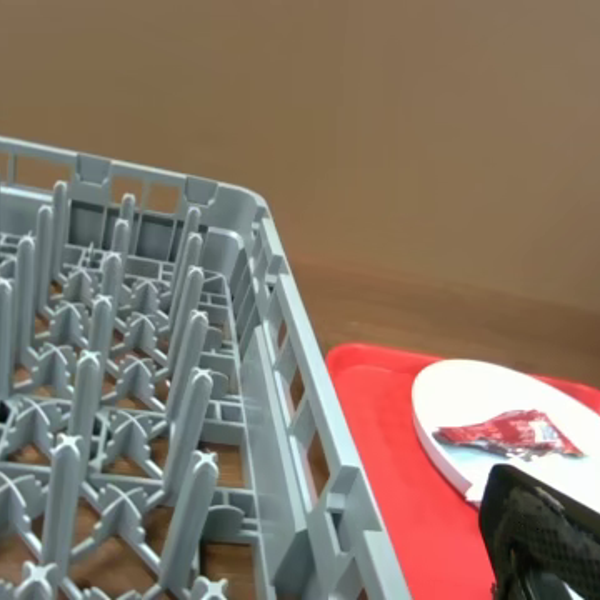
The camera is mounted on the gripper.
Q: If the red sachet wrapper were pushed a little toward the right edge of the frame, would it get farther from the centre?
A: yes
Q: Suppose the planner mirrors the frame horizontally. Which side, right or left, holds the red tray at pixel [430, 522]?
A: left
Q: If this photo were rotated a quarter turn anticlockwise, which part would the red sachet wrapper end up in, bottom or top?
A: top
Q: If this photo were rotated 180 degrees, which side would the plate at pixel [467, 390] be on, right or left?
A: left
